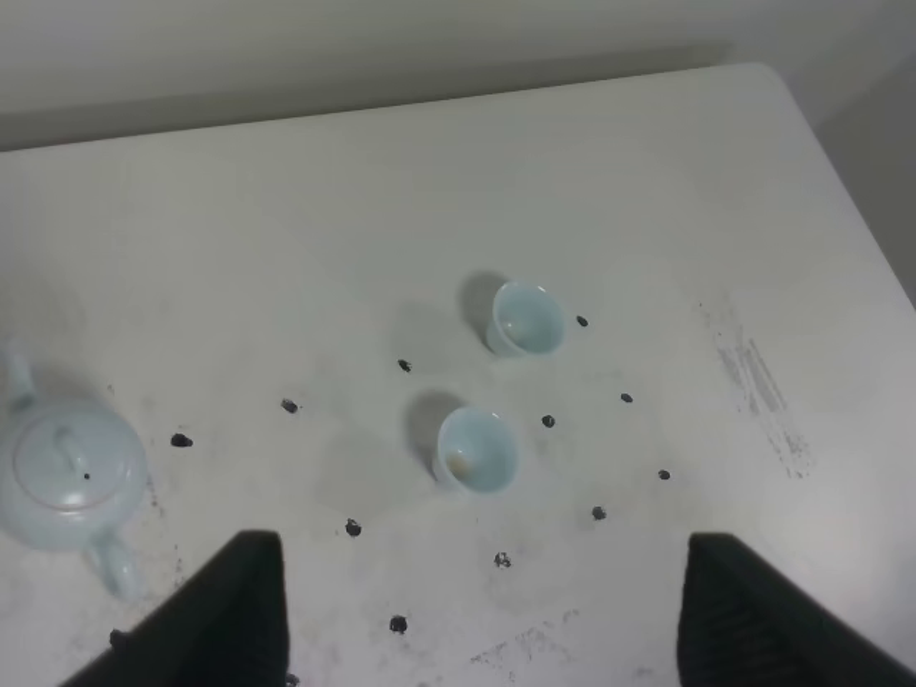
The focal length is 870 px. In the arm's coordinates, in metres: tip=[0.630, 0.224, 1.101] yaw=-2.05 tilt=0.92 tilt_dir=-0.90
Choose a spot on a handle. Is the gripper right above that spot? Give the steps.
Handle: at (112, 558)
Spot straight below the gripper: (110, 686)
Gap right in the picture ≈ -0.008 m
Gap up in the picture ≈ 0.061 m
Picture right, in the arm's axes = (cos(yaw), sin(yaw)) = (cos(-2.05), sin(-2.05)) = (-0.461, -0.887)
Picture up, in the arm's axes = (-sin(yaw), cos(yaw)) = (0.887, -0.461)
Move = gap right · picture right + gap up · picture up = -0.008 · (-0.461, -0.887) + 0.061 · (0.887, -0.461) = (0.058, -0.021) m
New position = tip + move = (0.630, 0.224) + (0.058, -0.021) = (0.688, 0.203) m
Length of the move = √(0.058² + (-0.021)²) = 0.062 m
Lined up (within 0.02 m)? 0.062 ≥ 0.02, so no
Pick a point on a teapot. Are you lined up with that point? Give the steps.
Teapot: at (72, 458)
Spot straight below the gripper: (110, 686)
Gap right in the picture ≈ -0.039 m
Gap up in the picture ≈ 0.095 m
Picture right, in the arm's axes = (cos(yaw), sin(yaw)) = (cos(-2.05), sin(-2.05)) = (-0.461, -0.887)
Picture up, in the arm's axes = (-sin(yaw), cos(yaw)) = (0.887, -0.461)
Move = gap right · picture right + gap up · picture up = -0.039 · (-0.461, -0.887) + 0.095 · (0.887, -0.461) = (0.102, -0.009) m
New position = tip + move = (0.630, 0.224) + (0.102, -0.009) = (0.732, 0.215) m
Length of the move = √(0.102² + (-0.009)²) = 0.102 m
Lined up (within 0.02 m)? 0.102 ≥ 0.02, so no
